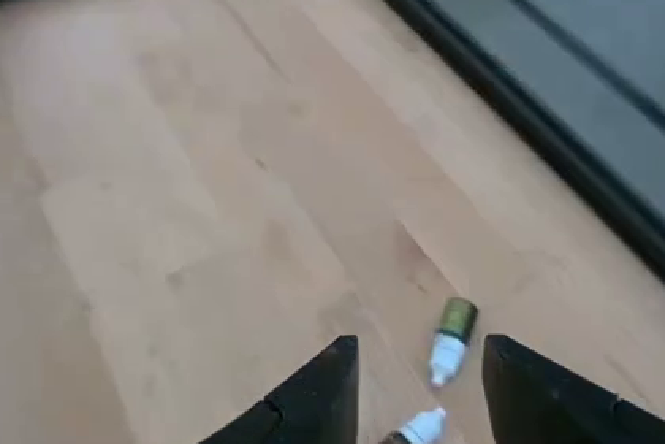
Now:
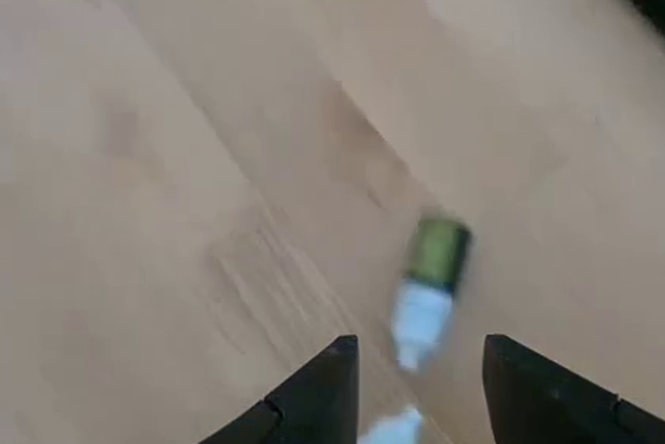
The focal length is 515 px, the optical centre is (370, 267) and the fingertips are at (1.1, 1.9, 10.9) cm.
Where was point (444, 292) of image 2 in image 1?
[461, 341]
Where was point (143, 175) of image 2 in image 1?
[284, 266]
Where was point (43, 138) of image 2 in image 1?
[227, 240]
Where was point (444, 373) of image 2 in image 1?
[459, 388]
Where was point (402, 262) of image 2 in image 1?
[437, 325]
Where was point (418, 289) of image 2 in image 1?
[446, 338]
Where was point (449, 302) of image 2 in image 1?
[464, 347]
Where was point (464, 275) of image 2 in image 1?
[473, 336]
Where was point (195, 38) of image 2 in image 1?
[319, 192]
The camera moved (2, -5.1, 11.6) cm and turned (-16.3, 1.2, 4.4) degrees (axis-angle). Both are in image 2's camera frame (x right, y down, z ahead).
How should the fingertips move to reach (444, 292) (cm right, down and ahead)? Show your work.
In image 1: (461, 341)
Lens distortion: small
With the camera's turn undone = (461, 341) rotated by (16.3, -1.2, -4.4) degrees = (450, 187)
Disparity in y = 187 - 292 = -105 px
Pixels from centre = 187 - 267 = -80 px
Depth = (focal length * move down - pixels from centre * move ahead) / disparity = (515 * (-5.1) - (-80) * 11.6) / (-105) = (-2626.5 - (-928)) / (-105) = -1698.5 / (-105) = 16.2 cm
Right of the camera = (x - centre x) * depth / focal length = (444 - 370) * 16.2 / 515 = 2.3 cm
Down from the camera = (y - centre y) * depth / focal length = (292 - 267) * 16.2 / 515 = 0.8 cm
From the fingertips = (right, down, depth) - fingertips = (2.3, 0.8, 16.2) - (1.1, 1.9, 10.9) = (1.2, -1.1, 5.3) cm
Between the fingers? no
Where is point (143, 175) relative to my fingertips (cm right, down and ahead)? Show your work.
In image 1: (284, 266)
Lens distortion: small
With the camera's turn undone = (284, 266) rotated by (16.3, -1.2, -4.4) degrees = (263, 123)
Disparity in x = 263 - 143 = 120 px
Pixels from centre = 263 - 370 = -107 px
Depth = (focal length * move right - pixels from centre * move ahead) / disparity = (515 * 2 - (-107) * 11.6) / 120 = (1030 - (-1241.2)) / 120 = 2271.2 / 120 = 18.9 cm
Right of the camera = (x - centre x) * depth / focal length = (143 - 370) * 18.9 / 515 = -8.3 cm
Down from the camera = (y - centre y) * depth / focal length = (175 - 267) * 18.9 / 515 = -3.4 cm
From the fingertips = (right, down, depth) - fingertips = (-8.3, -3.4, 18.9) - (1.1, 1.9, 10.9) = (-9.4, -5.3, 8.0) cm
Between the fingers? no
